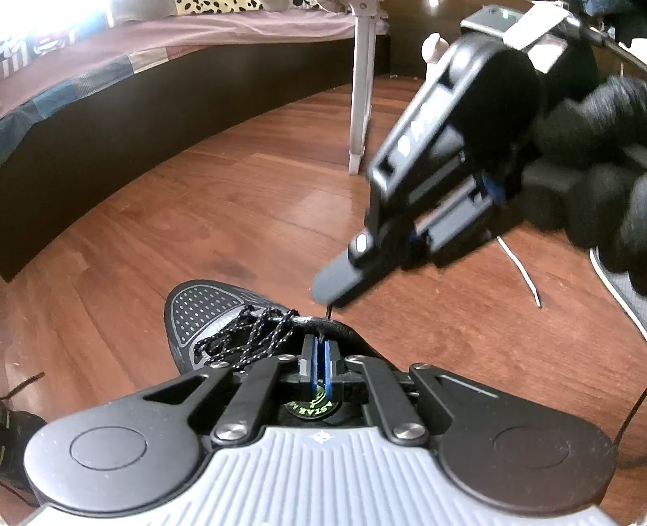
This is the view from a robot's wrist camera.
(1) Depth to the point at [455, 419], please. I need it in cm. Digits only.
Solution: 6.1
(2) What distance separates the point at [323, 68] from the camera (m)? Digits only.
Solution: 0.930
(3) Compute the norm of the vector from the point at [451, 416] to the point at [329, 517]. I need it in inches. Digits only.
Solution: 1.6
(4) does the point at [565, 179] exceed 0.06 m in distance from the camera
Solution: yep
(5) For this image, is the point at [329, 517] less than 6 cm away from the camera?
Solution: yep
